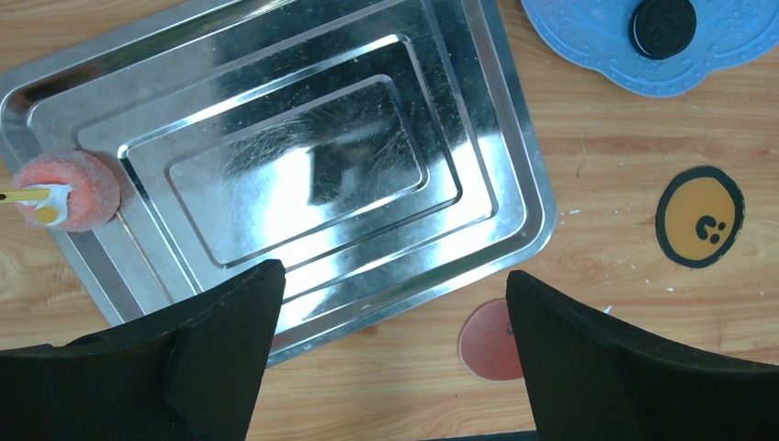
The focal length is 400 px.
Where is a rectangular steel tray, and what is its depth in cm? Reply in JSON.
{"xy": [307, 128], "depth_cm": 28.8}
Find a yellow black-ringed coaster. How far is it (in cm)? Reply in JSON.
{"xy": [699, 222], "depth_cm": 34.4}
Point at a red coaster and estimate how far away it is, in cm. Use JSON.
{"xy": [488, 346], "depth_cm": 34.7}
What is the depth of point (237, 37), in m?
0.27
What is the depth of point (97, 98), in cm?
26.7
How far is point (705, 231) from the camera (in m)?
0.35
